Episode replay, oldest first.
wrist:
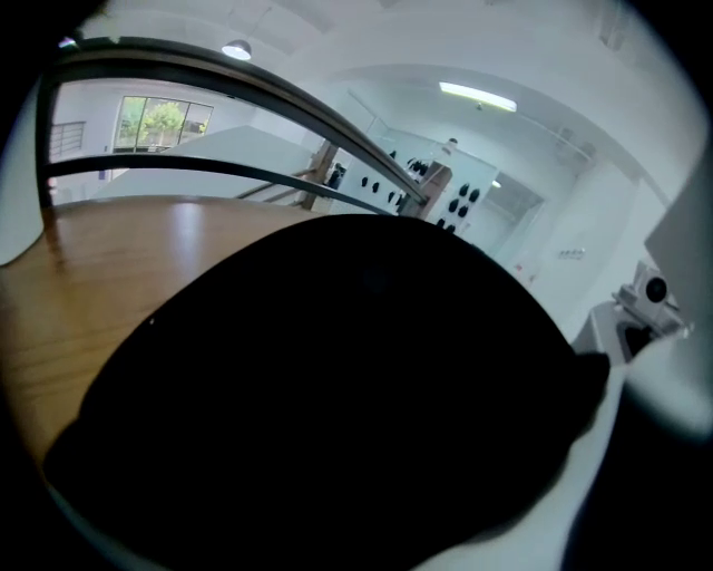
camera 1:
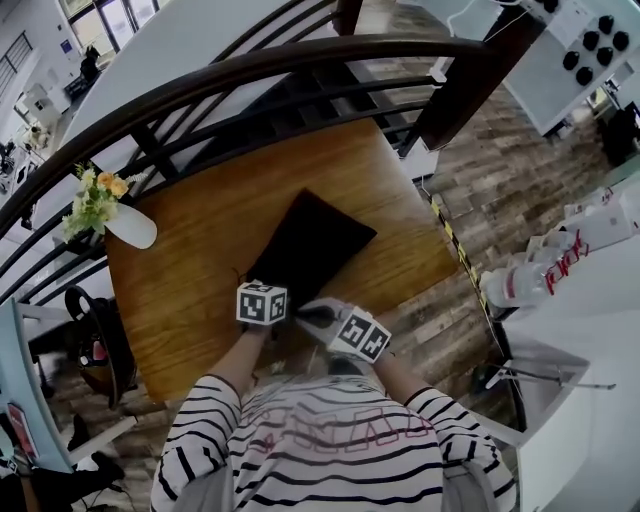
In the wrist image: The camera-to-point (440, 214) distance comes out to 2.72m.
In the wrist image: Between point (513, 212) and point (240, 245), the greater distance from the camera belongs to point (513, 212).
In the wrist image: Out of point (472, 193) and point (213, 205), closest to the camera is point (213, 205).
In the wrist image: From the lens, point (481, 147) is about 2.00m away.
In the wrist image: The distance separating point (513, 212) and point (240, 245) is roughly 4.91m.
